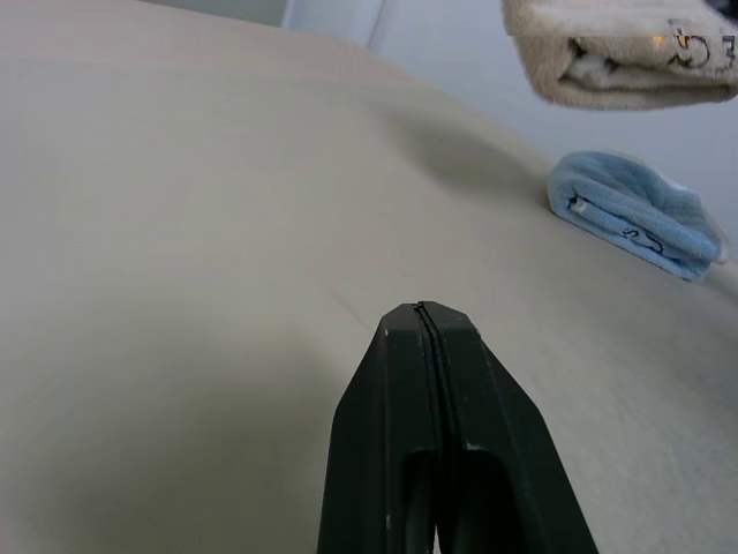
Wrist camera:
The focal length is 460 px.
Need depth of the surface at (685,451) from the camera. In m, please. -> 0.227m
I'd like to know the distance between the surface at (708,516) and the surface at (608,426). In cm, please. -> 5.1cm
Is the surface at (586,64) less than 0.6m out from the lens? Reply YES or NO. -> YES
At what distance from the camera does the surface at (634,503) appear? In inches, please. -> 7.4in
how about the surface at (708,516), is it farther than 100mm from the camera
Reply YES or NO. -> YES
